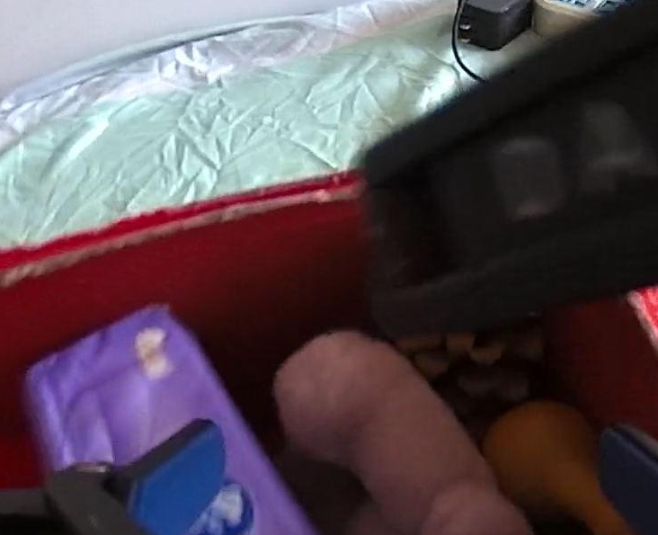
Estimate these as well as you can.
> Seen from the camera, which is farther off, the surface at (x=247, y=49) or the surface at (x=128, y=532)?
The surface at (x=247, y=49).
> Report the depth value at the surface at (x=581, y=441).
18.6 centimetres.
> Which of the surface at (x=628, y=334) or the surface at (x=58, y=161) is the shorter distance from the camera?
The surface at (x=628, y=334).
> If you stretched a string from the surface at (x=353, y=459) straight to the surface at (x=502, y=390), how long would it be?
5.2 centimetres.
> distance the surface at (x=58, y=161) and the surface at (x=247, y=49)
17.8 centimetres.
> What is the depth value of the surface at (x=353, y=459)?
19.5 centimetres.
> Could you tell me how far apart the surface at (x=628, y=334) and the surface at (x=581, y=441) really are?
4.1 centimetres.
